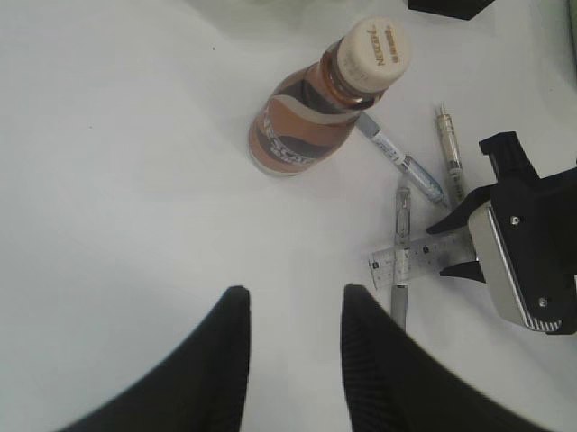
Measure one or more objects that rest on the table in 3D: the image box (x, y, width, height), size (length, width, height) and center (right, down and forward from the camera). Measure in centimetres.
1. brown bottle: [249, 17, 161, 159]; [4.4, 4.2, 16.6]; [1.0, -5.9, 27.7] cm

